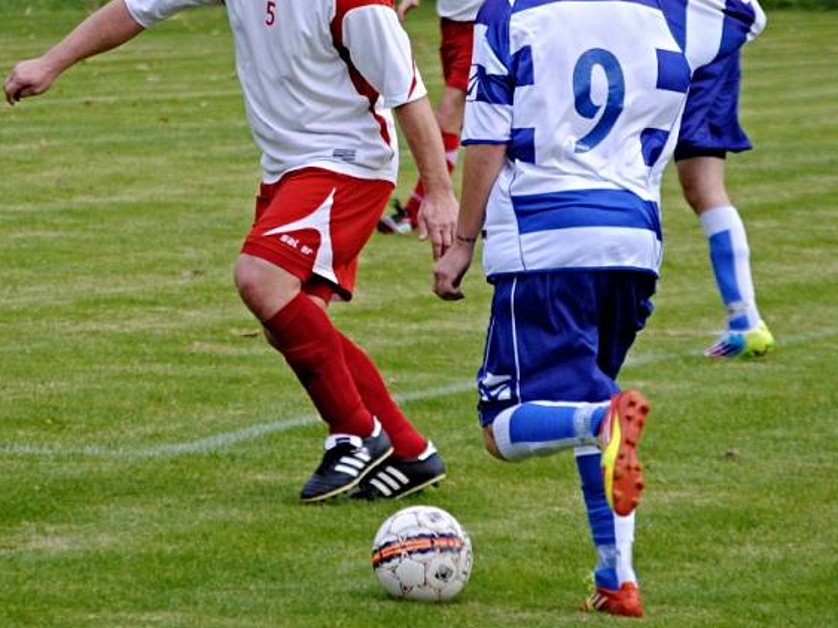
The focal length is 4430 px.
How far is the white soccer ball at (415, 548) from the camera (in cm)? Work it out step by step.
Edge pixels: (371, 553), (473, 553)
Actual size ≈ 25.2 cm
Size in the image = 473 - 371 = 102 px
Depth = focal length · actual size / size in the image = 4430 · 25.2 / 102 = 1094.5 cm
